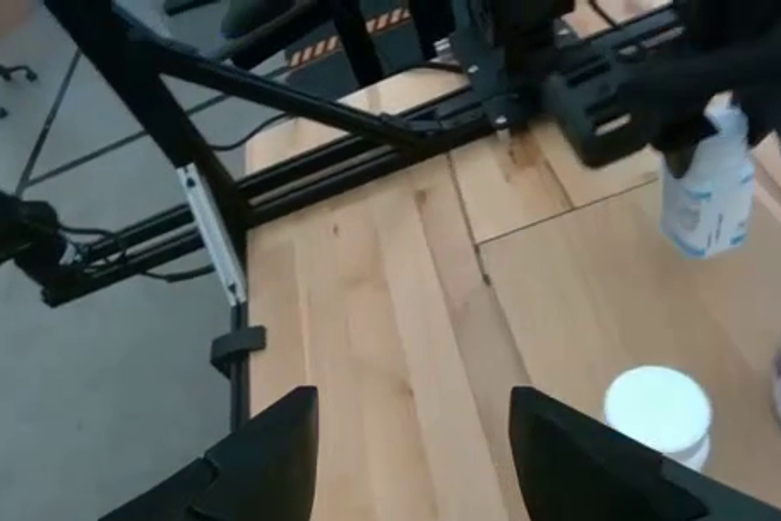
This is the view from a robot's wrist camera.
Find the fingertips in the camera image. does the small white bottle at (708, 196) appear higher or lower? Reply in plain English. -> The small white bottle at (708, 196) is higher in the camera image.
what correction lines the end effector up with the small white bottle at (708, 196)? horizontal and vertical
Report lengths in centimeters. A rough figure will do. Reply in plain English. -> Shift it 19 cm right and 1 cm up.
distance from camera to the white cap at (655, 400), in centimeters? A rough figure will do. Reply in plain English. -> 25 cm.
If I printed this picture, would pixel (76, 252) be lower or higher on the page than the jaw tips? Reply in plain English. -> In the picture, pixel (76, 252) appears higher than the jaw tips.
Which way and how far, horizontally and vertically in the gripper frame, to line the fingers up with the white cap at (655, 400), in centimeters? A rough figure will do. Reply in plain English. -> The gripper should go 12 cm right and 7 cm down.
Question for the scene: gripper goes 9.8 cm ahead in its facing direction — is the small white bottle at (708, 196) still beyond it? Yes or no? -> Yes.
